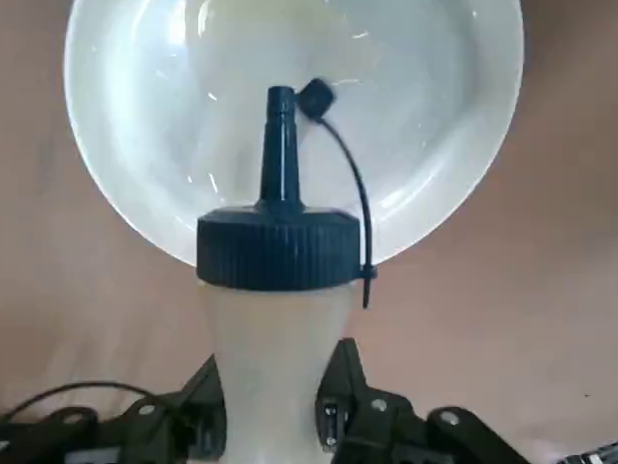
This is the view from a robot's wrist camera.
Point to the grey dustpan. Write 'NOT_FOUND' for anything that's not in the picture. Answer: NOT_FOUND
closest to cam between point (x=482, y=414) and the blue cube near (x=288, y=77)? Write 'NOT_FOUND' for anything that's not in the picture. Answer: NOT_FOUND
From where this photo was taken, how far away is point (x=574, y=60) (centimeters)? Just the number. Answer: 18.2
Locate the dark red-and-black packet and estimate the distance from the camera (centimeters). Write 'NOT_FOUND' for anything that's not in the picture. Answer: NOT_FOUND
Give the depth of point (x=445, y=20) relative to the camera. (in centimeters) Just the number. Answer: 15.3
